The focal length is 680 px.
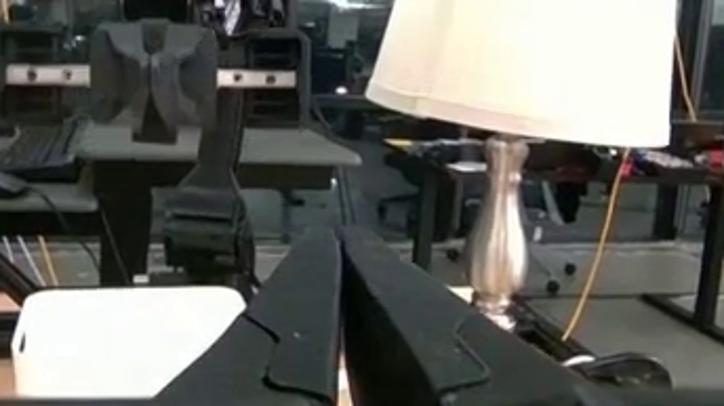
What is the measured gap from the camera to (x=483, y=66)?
52.8 centimetres

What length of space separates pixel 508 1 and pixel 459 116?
9.4 centimetres

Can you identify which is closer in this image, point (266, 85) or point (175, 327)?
point (266, 85)

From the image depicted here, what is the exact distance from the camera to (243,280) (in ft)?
2.265

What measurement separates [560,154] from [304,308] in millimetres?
2958

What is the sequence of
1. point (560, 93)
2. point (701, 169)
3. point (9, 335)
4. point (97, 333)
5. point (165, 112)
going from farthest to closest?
point (701, 169)
point (9, 335)
point (97, 333)
point (560, 93)
point (165, 112)

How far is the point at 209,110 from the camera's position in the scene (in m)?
0.399

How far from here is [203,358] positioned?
0.065m

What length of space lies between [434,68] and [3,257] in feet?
1.760

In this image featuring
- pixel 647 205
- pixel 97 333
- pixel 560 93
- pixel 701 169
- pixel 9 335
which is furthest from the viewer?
pixel 647 205

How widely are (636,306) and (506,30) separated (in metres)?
3.856

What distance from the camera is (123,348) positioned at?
59.0cm

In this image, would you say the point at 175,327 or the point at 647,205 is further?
the point at 647,205

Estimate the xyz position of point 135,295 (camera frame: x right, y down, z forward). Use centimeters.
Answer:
(-22.0, 9.0, 65.1)

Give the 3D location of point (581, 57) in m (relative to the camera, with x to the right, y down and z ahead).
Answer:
(0.161, -0.109, 0.521)

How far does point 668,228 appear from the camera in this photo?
5321 millimetres

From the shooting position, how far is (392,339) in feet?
0.245

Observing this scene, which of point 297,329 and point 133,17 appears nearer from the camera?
point 297,329

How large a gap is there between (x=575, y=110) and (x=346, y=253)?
0.465 m

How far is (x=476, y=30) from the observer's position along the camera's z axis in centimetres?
52.8

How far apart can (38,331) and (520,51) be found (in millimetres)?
465

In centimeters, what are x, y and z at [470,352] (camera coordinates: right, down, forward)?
(1.0, 1.4, 6.9)

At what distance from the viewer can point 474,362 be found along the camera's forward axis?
0.067m
